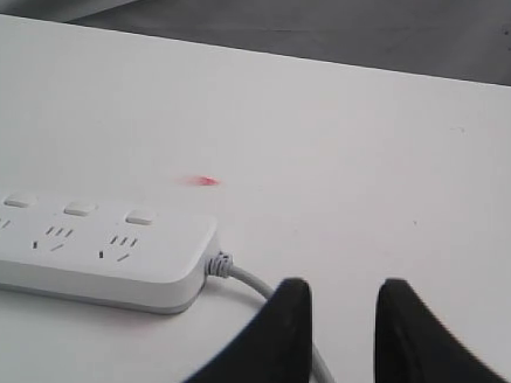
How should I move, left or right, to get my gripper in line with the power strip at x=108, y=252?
Left.

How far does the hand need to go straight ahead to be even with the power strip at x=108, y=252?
0.218 metres.

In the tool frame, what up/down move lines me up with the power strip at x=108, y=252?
0.086 metres down.

